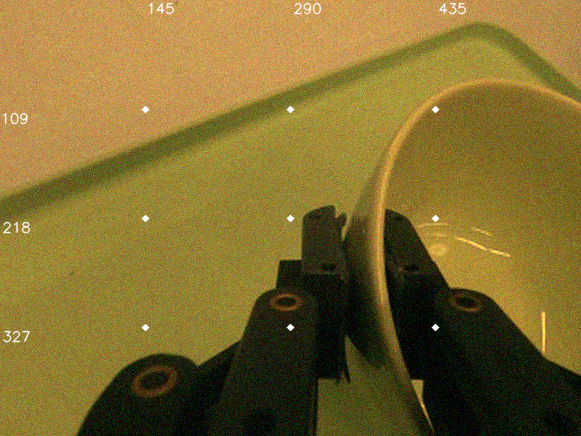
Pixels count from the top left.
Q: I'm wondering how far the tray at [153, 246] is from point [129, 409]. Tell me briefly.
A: A straight line from point [129, 409] to the tray at [153, 246] would be 11.1cm long.
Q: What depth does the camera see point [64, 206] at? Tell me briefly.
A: Relative to the camera, point [64, 206] sits at a depth of 15.5cm.
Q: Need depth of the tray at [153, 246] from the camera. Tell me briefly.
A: From the lens, the tray at [153, 246] is about 15.6cm away.
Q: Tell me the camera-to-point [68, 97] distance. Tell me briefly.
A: The camera is separated from point [68, 97] by 18.4cm.
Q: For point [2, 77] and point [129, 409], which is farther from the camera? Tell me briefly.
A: Of point [2, 77] and point [129, 409], the one farther from the camera is point [2, 77].
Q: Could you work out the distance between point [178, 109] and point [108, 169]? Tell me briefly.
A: The segment joining point [178, 109] and point [108, 169] has a length of 5.0cm.
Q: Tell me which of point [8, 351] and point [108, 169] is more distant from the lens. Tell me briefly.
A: As for point [8, 351] and point [108, 169], the farther away is point [108, 169].
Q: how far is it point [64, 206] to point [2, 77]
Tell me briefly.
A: The real-world distance between point [64, 206] and point [2, 77] is approximately 7.6cm.
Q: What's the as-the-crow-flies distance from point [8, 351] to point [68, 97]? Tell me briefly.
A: Taking depth into account, point [8, 351] and point [68, 97] are 11.2cm apart.
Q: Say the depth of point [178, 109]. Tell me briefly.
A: From the lens, point [178, 109] is about 19.3cm away.
